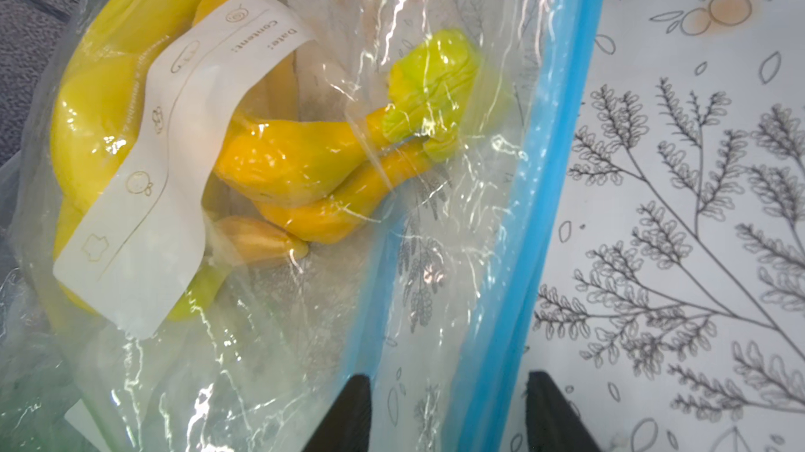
For the tool tip to get to the blue zip strip at 473,422, move it 0.010 m to the right, 0.039 m down and 0.017 m forward.
